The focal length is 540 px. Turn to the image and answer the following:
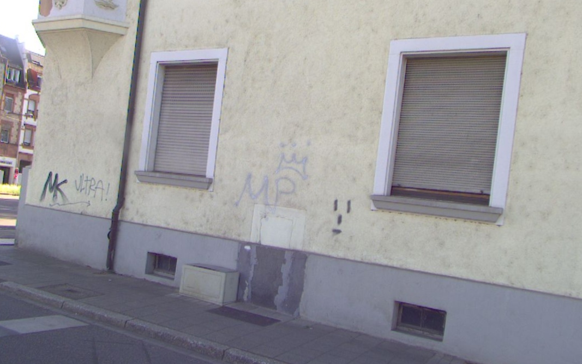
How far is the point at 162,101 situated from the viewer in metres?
8.85

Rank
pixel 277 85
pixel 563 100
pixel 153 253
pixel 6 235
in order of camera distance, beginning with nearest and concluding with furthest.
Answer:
pixel 563 100
pixel 277 85
pixel 153 253
pixel 6 235

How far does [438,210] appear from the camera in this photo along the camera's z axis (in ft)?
21.3

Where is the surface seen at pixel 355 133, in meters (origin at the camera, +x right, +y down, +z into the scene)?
(0.82, -0.60, 7.15)

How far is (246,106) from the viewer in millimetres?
7925

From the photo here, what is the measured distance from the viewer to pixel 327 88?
738cm

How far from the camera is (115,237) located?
8609mm

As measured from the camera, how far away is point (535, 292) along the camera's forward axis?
6069mm

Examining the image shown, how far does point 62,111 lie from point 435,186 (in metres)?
6.81

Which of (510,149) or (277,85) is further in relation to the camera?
(277,85)

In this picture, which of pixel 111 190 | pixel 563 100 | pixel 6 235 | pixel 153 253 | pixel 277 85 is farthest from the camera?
pixel 6 235

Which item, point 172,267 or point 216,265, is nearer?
point 216,265

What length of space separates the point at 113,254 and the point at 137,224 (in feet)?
2.15

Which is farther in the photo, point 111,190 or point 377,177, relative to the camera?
point 111,190

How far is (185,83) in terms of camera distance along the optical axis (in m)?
8.69

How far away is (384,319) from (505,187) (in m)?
2.04

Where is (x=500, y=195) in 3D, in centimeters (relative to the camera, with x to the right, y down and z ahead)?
(235, 15, 632)

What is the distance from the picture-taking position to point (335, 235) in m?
7.13

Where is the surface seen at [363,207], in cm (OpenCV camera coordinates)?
(92, 32, 703)

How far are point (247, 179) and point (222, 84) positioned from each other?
4.84 feet

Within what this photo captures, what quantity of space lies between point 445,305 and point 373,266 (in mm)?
964

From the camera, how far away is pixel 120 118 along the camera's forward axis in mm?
9048

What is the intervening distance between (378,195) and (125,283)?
3.99 m
